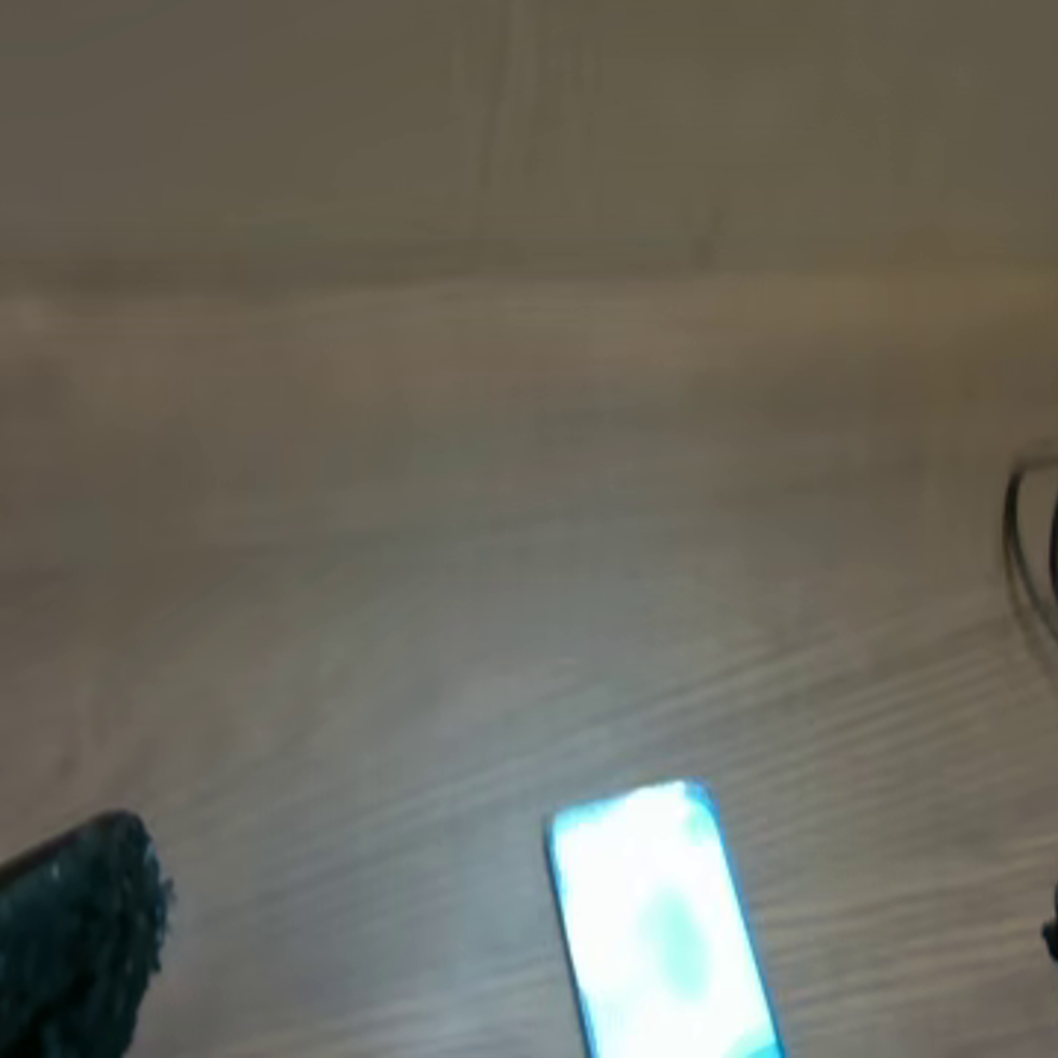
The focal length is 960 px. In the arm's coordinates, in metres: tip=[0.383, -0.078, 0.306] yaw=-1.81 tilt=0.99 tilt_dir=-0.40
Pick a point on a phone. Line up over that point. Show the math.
Phone: at (662, 953)
Going straight down, the gripper lands at: (427, 1016)
Gap right in the picture ≈ 0.091 m
Gap up in the picture ≈ 0.024 m
Picture right, in the arm's axes = (cos(yaw), sin(yaw)) = (cos(-1.81), sin(-1.81)) = (-0.237, -0.972)
Picture up, in the arm's axes = (-sin(yaw), cos(yaw)) = (0.972, -0.237)
Move = gap right × picture right + gap up × picture up = 0.091 × (-0.237, -0.972) + 0.024 × (0.972, -0.237) = (0.002, -0.094) m
New position = tip + move = (0.383, -0.078) + (0.002, -0.094) = (0.385, -0.172) m
Length of the move = √(0.002² + (-0.094)²) = 0.094 m
Lined up to begin with (within 0.02 m)? 0.094 ≥ 0.02, so no
